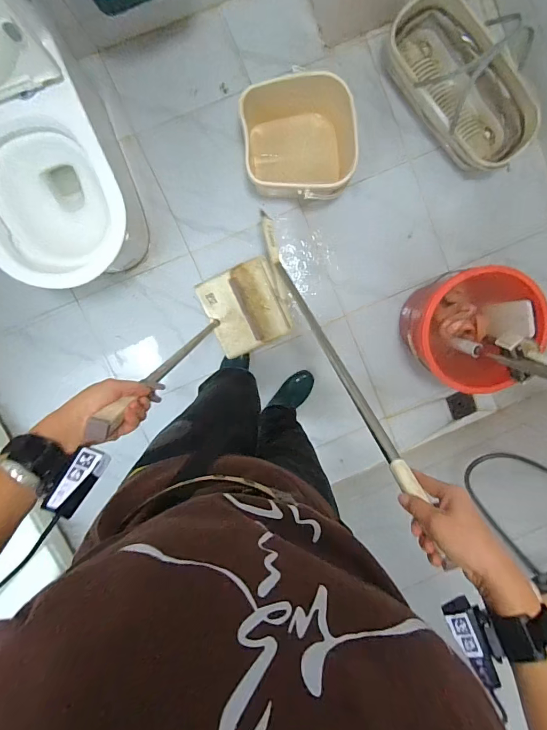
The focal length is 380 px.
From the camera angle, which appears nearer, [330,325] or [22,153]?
[22,153]

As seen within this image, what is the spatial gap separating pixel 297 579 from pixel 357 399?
39.8 centimetres

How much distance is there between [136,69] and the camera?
3.686 ft

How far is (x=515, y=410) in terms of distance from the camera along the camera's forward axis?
135.7 centimetres

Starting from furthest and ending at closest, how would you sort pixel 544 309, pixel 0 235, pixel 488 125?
pixel 488 125 > pixel 544 309 > pixel 0 235

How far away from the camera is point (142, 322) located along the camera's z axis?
1.31 metres

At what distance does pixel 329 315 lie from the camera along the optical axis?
4.317ft

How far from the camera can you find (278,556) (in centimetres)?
26.0

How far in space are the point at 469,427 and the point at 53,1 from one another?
1.80 meters

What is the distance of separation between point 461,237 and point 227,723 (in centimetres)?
144.2

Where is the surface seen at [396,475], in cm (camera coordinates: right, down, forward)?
(16.5, 14.3, 50.2)

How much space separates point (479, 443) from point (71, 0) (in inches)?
69.14

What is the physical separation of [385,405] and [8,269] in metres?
1.16

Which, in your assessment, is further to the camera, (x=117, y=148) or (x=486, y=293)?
(x=117, y=148)

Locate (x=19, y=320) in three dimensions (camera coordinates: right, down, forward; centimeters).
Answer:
(-77.5, -14.1, 122.3)

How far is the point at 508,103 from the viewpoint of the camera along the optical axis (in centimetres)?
106.2

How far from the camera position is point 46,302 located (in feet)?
4.00

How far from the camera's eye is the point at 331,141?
1.15 meters

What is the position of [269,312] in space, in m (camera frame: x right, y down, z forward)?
(-0.007, -0.171, 1.217)

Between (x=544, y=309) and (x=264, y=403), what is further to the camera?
(x=264, y=403)

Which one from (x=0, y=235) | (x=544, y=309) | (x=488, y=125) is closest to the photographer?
(x=0, y=235)

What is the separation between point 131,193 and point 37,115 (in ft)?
1.05

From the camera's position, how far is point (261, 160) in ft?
3.82
